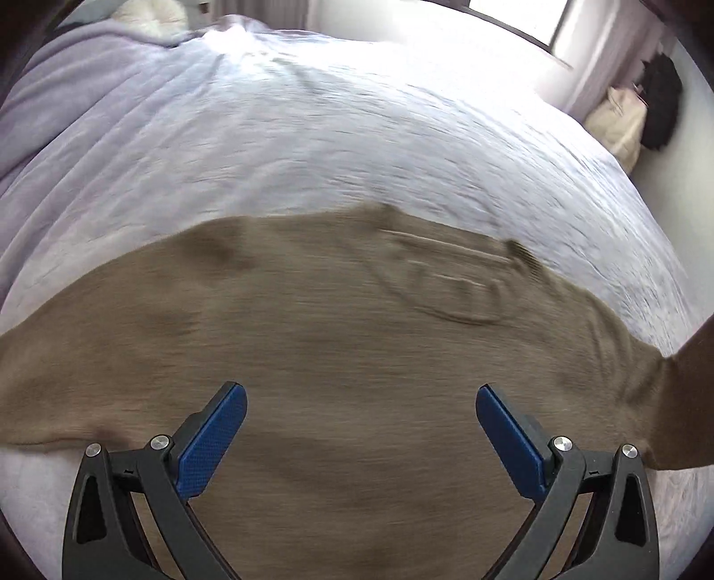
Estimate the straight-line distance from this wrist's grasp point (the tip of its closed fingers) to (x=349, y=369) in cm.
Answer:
2.3

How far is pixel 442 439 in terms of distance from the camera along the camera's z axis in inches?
5.49

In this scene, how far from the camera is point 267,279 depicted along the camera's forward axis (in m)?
0.174

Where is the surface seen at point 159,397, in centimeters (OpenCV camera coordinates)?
(-11.7, 5.4, 12.4)

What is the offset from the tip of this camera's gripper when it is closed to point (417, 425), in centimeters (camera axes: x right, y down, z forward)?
(3.3, 3.3, 1.2)

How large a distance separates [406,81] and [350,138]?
14.82 inches

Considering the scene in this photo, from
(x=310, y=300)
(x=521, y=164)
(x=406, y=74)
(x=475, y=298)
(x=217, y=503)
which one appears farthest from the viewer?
(x=406, y=74)

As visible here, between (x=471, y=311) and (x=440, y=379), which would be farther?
(x=471, y=311)

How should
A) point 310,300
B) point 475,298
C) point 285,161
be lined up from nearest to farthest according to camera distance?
point 310,300 < point 475,298 < point 285,161

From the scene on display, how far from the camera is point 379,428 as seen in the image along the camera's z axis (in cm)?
13.9

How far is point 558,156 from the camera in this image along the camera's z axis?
0.404 m

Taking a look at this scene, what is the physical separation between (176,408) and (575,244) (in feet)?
1.405

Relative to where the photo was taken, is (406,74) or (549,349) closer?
(549,349)

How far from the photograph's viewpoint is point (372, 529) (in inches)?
4.52

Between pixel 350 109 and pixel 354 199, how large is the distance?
22.3 centimetres

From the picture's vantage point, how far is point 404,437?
0.453 ft

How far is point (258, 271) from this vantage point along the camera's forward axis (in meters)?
0.175

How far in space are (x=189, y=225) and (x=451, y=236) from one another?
230mm

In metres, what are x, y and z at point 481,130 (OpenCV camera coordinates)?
(0.214, -0.307, 0.378)

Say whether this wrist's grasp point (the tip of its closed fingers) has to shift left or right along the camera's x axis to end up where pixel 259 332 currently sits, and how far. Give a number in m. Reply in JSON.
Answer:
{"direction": "left", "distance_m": 0.059}

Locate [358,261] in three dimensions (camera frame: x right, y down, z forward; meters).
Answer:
(-0.001, -0.031, 0.195)

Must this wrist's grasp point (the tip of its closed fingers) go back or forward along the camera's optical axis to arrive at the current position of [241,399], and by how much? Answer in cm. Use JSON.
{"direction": "back", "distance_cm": 2.6}

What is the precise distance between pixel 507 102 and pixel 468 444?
83.7cm

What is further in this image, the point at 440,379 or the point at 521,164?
the point at 521,164

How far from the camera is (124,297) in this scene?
0.154m

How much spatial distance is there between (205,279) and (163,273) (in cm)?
4.3

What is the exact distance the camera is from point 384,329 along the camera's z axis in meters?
0.170
